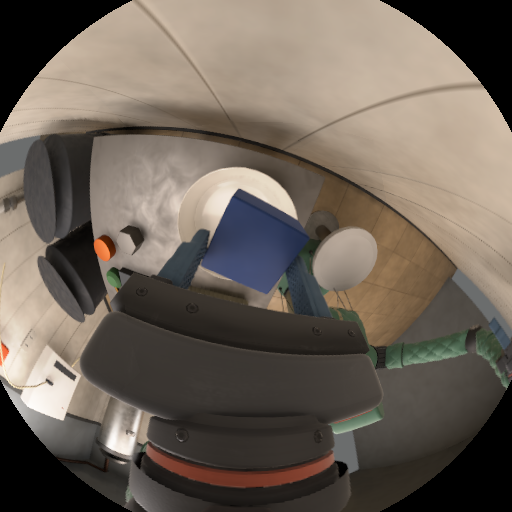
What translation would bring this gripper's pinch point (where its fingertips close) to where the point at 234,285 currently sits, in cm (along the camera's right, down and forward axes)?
(-6.1, 9.5, 37.0)

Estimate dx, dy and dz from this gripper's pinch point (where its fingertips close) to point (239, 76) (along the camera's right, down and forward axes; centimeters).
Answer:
(-2.2, -29.7, 2.0)

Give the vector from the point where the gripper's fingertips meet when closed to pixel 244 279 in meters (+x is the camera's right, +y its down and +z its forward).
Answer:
(-0.005, 0.025, 0.002)

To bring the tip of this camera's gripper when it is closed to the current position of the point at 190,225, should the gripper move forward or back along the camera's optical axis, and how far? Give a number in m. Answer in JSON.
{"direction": "forward", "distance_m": 0.234}

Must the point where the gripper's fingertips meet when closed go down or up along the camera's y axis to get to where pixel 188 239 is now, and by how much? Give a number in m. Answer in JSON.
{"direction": "up", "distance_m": 0.036}

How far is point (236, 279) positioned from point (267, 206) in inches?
2.79

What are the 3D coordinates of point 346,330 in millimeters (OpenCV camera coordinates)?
(43, 35, 68)

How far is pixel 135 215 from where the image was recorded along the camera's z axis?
0.403 metres

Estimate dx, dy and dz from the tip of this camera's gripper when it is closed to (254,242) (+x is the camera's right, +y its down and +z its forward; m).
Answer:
(0.004, -0.007, -0.017)

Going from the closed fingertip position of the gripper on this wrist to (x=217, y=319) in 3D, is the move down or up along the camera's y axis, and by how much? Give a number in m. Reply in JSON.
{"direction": "down", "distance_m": 0.026}

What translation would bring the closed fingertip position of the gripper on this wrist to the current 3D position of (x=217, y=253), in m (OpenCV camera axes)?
(-0.027, 0.002, -0.012)

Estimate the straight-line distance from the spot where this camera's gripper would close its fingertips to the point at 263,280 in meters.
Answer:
0.029

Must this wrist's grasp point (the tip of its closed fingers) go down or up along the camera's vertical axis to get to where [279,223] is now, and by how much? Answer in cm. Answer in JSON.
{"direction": "up", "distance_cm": 2.1}

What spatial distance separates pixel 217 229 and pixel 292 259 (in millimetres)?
67

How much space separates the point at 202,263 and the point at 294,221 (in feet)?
0.300

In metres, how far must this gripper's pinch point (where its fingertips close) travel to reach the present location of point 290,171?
0.292

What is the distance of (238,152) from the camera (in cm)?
33.5

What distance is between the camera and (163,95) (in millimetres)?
267

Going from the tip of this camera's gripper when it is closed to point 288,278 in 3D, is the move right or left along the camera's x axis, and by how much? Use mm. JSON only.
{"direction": "right", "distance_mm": 34}

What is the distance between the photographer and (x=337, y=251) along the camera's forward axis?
31.74 inches
